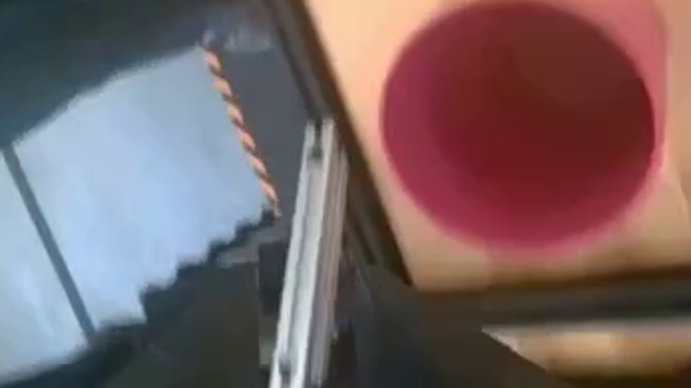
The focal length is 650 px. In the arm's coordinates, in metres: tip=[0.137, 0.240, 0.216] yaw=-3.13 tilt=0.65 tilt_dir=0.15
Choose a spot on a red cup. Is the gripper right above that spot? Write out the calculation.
Red cup: pixel (552, 188)
Where the gripper would land: (605, 38)
Offset right in the image ≈ 0.012 m (measured in the arm's xy plane; from this camera angle, the point appears left of the landing spot)
Offset up in the image ≈ -0.025 m
Image right, in the arm's axes = (cos(yaw), sin(yaw)) = (cos(-3.13), sin(-3.13)) = (-1.000, -0.012)
Image up, in the arm's axes = (-sin(yaw), cos(yaw)) = (0.012, -1.000)
Move = offset right × image right + offset up × image up = 0.012 × (-1.000, -0.012) + (-0.025) × (0.012, -1.000) = (-0.012, 0.025) m
New position = tip + move = (0.137, 0.240) + (-0.012, 0.025) = (0.125, 0.265) m
Distance to move = √((-0.012)² + 0.025²) = 0.028 m
Lined up (within 0.02 m)? 0.028 ≥ 0.02, so no
